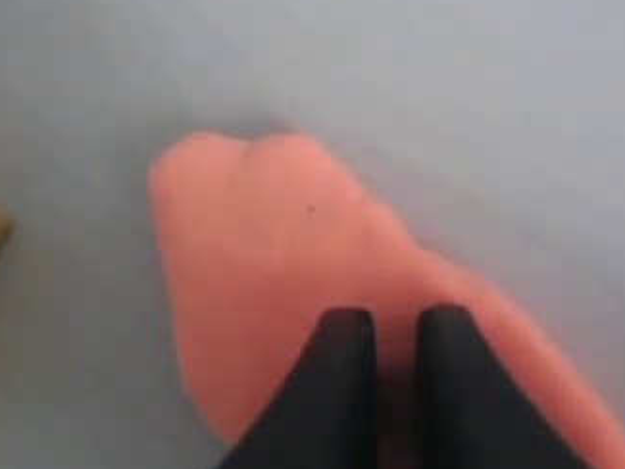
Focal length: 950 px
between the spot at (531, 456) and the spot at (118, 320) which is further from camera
spot at (118, 320)
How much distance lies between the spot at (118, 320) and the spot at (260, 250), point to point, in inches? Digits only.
1.4
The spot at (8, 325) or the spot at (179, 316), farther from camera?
spot at (8, 325)
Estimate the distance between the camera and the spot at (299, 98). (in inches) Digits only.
6.3
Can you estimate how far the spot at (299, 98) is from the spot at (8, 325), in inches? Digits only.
2.5
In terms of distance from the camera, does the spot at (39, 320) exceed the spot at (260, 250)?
Yes
